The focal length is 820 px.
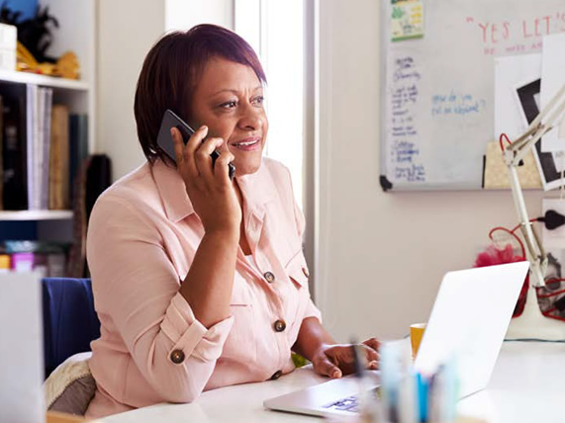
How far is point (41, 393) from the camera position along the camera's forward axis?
68 centimetres

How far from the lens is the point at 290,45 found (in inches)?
118

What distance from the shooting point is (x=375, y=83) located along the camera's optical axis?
2.55 meters

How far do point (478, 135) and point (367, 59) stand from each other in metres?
0.46

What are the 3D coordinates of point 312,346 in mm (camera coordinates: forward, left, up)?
(1671, -61, -275)

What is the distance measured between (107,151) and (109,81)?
0.27 m

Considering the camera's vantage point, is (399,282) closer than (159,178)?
No

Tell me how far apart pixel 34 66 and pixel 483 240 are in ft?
5.75

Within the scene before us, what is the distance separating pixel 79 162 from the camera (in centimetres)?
312

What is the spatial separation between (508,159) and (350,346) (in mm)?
694

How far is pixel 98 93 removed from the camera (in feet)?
10.4

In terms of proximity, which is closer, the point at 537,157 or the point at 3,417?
the point at 3,417

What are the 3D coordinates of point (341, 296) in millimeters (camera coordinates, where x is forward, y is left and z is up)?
(2624, -190, -271)

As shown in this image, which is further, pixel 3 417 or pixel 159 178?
pixel 159 178

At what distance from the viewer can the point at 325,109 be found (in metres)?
2.66

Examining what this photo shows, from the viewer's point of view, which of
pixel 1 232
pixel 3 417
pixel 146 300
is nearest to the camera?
pixel 3 417

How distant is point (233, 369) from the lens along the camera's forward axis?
4.70 feet

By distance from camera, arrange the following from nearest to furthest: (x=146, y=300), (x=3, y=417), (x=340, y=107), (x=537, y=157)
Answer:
(x=3, y=417) → (x=146, y=300) → (x=537, y=157) → (x=340, y=107)

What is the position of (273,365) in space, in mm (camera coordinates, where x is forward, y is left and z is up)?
(1468, 16, -275)

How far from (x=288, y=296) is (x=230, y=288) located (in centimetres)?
27

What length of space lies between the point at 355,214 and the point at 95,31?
1.29 m

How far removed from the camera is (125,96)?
307 centimetres

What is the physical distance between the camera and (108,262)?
4.49 ft
